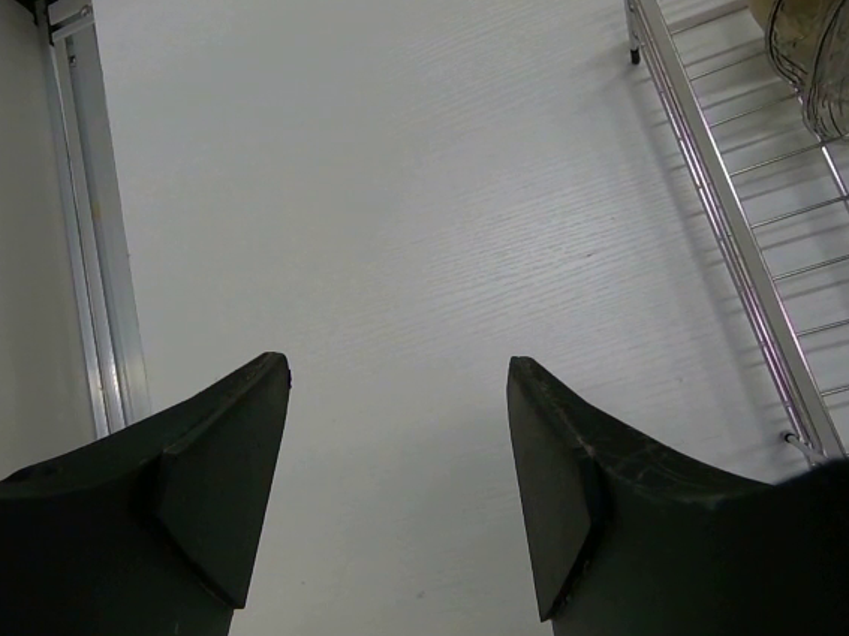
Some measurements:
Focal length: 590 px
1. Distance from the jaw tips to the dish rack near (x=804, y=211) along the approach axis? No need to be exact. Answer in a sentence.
Projected onto the approach axis, the distance from the fingertips to the dish rack comes to 16 cm.
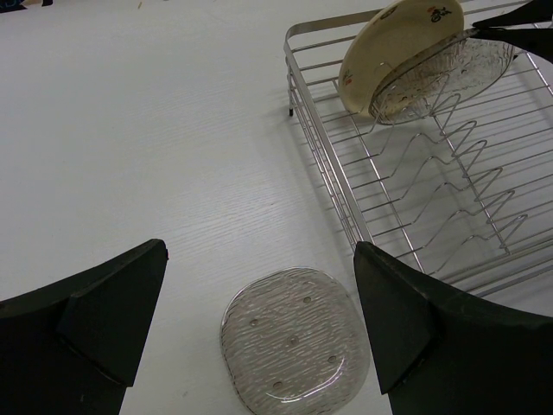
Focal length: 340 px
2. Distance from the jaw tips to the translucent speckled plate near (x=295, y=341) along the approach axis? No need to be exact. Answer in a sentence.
Projected onto the approach axis, the distance from the fingertips to the translucent speckled plate near (x=295, y=341) comes to 4 cm.
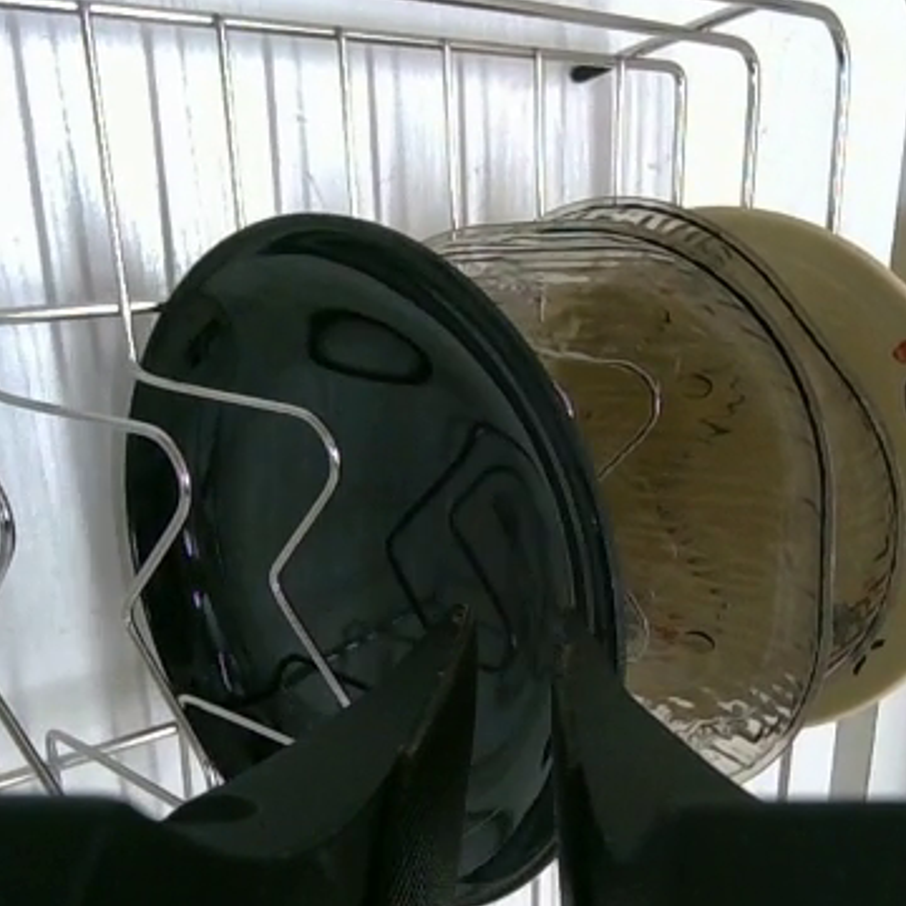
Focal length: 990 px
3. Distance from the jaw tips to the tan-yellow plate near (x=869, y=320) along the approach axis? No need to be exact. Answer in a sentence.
Projected onto the approach axis, the distance from the fingertips to the tan-yellow plate near (x=869, y=320) comes to 12 cm.
